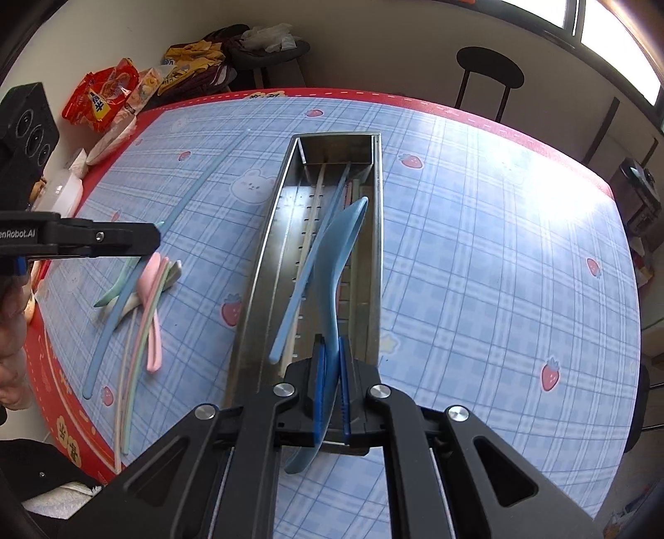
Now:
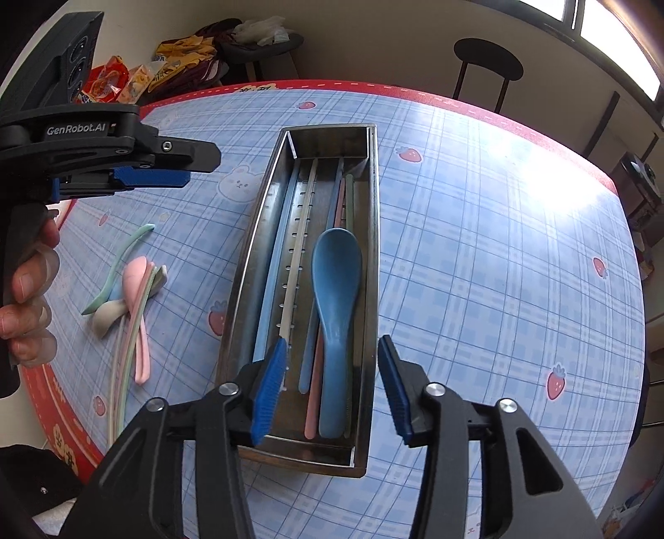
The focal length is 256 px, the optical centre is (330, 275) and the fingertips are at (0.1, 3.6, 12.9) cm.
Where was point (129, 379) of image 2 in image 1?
[139, 369]
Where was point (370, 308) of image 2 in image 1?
[374, 301]
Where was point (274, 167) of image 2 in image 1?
[286, 172]
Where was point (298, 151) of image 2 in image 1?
[307, 156]
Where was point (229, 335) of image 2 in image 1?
[243, 326]
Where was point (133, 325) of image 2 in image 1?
[147, 317]
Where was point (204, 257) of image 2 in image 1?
[218, 253]
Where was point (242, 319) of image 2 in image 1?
[255, 311]
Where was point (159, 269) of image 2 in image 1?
[174, 264]
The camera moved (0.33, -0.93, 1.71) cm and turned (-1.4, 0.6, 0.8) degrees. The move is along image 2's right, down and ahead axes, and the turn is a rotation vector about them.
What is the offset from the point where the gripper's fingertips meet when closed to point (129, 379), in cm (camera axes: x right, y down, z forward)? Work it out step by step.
Same point in image 1: (139, 369)
Lens distortion: too large to triangulate
Estimated depth ≈ 18.5 cm
Right of the camera ≈ -20.8 cm
Down from the camera ≈ 10.7 cm
Offset = (right, down, depth) - fingertips = (-20.8, 10.7, 18.5) - (0.1, 3.6, 12.9) = (-20.9, 7.1, 5.6) cm
Between the fingers? no
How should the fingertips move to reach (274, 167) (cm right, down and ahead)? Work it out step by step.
Same point in image 1: (286, 172)
Lens distortion: small
With the camera's turn undone = (286, 172) rotated by (1.4, -0.6, -0.8) degrees = (281, 165)
Disparity in x = 281 - 274 = 7 px, too small to triangulate
Estimated depth ≈ 21.0 cm
Right of the camera ≈ -5.0 cm
Down from the camera ≈ -9.7 cm
Offset = (right, down, depth) - fingertips = (-5.0, -9.7, 21.0) - (0.1, 3.6, 12.9) = (-5.1, -13.3, 8.1) cm
Between the fingers? no
